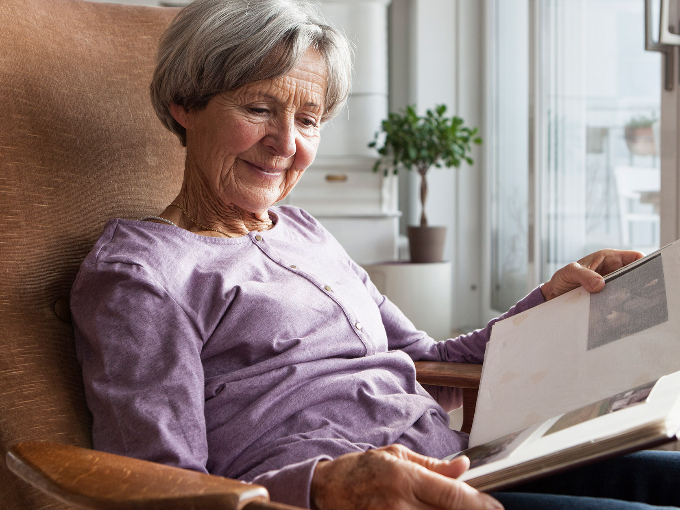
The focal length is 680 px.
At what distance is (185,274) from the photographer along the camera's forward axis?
84 centimetres

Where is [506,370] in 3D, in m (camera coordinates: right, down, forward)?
(0.21, 0.14, 0.83)

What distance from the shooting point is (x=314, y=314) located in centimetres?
91

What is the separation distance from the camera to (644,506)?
2.04 feet

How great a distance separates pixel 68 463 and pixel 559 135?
227cm

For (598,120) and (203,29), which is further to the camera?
(598,120)

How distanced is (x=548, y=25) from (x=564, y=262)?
904 millimetres

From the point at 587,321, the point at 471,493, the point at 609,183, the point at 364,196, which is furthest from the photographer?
the point at 364,196

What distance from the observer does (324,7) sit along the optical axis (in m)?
3.27

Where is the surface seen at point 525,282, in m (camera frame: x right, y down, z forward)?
(0.82, 0.12, 2.96)

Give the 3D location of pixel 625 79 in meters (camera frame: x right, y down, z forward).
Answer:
(0.86, -0.53, 2.02)

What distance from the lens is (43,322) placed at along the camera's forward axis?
2.77 feet

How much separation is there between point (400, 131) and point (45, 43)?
207 centimetres

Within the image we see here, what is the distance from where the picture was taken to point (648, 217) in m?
1.89

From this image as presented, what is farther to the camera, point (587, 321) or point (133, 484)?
point (587, 321)

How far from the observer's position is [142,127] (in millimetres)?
1086

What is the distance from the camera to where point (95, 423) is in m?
0.77

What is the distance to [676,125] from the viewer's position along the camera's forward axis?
164 centimetres

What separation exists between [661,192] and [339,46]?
1.11m

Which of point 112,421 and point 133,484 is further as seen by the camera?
point 112,421

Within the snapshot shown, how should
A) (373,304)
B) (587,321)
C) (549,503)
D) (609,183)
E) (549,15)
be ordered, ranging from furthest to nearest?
(549,15) > (609,183) > (373,304) > (587,321) > (549,503)

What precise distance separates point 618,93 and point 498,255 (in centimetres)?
135

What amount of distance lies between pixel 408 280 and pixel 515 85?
3.36 ft
